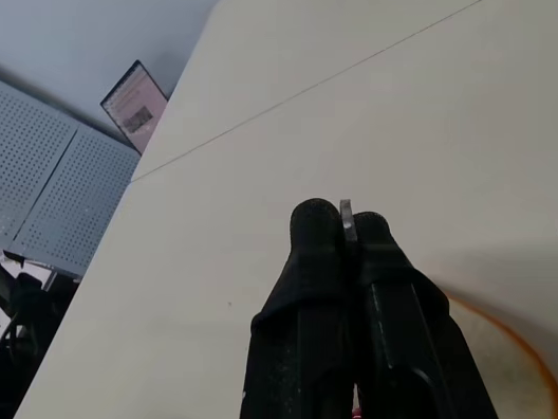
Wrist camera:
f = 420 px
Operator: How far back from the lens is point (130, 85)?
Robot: Depth: 102.6cm.
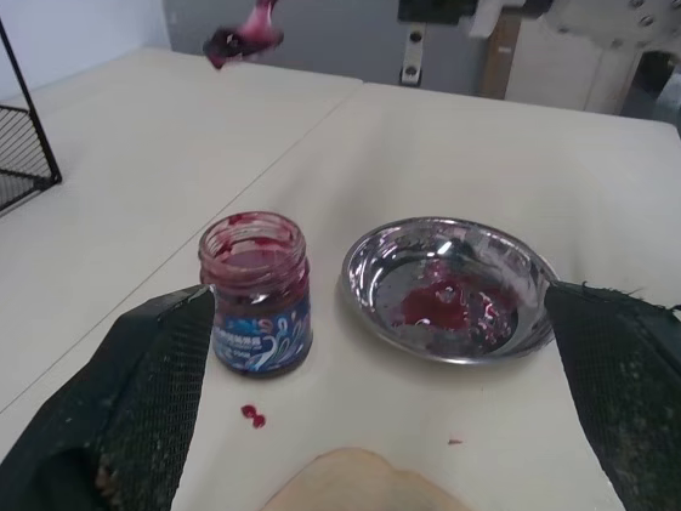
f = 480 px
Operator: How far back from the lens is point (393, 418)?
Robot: Depth: 25.0cm.
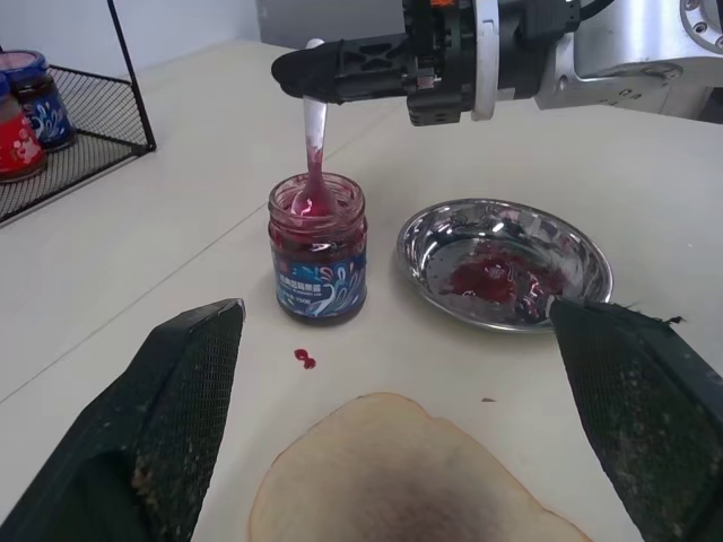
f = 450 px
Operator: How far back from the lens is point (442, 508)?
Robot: Depth: 18.2cm.
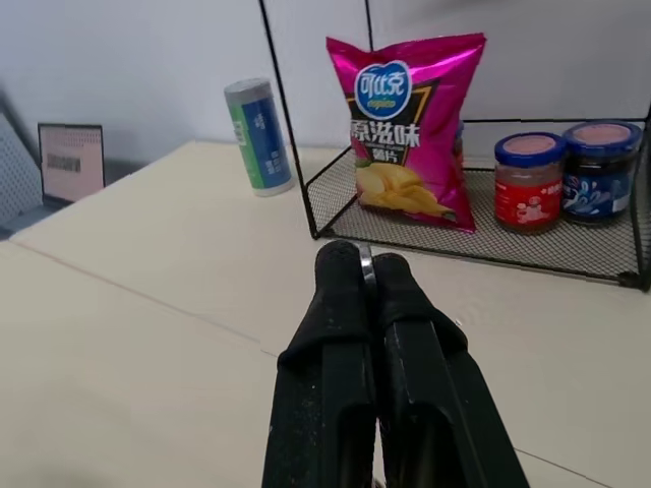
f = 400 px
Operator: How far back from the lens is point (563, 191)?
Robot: Depth: 36.9cm.
